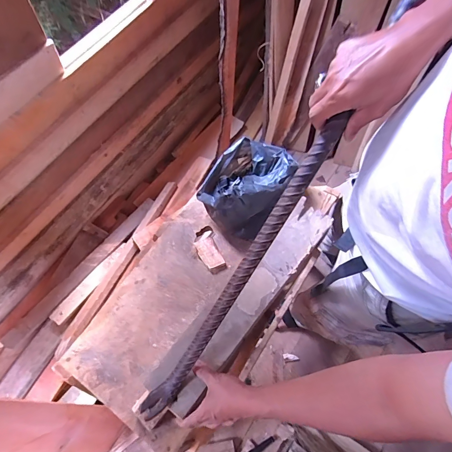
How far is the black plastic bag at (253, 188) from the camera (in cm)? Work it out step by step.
Edges: (276, 146), (223, 233)
Real size ≈ 23.8 cm
Size in the image = √((276 - 223)² + (233 - 146)²) = 102 px
Focal length ≈ 330 px
Depth = focal length · real size / size in the image = 330 · 23.8 / 102 = 77.0 cm
